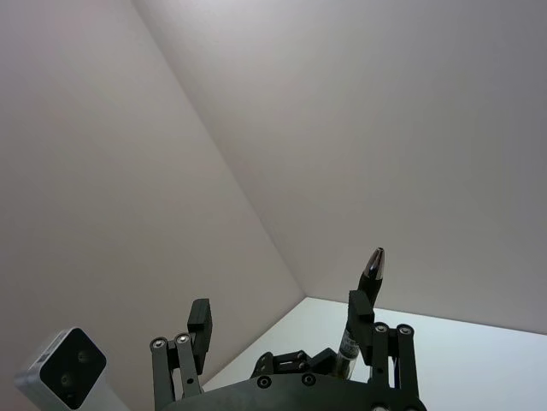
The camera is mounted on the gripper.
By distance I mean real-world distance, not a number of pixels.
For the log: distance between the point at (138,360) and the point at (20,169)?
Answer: 50 cm
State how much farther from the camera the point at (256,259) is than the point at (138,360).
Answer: 16 cm
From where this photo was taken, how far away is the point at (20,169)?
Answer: 71 cm
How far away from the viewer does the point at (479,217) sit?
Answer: 44 cm
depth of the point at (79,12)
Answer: 79 cm
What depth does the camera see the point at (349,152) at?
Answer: 56 cm
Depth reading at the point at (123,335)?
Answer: 78 cm
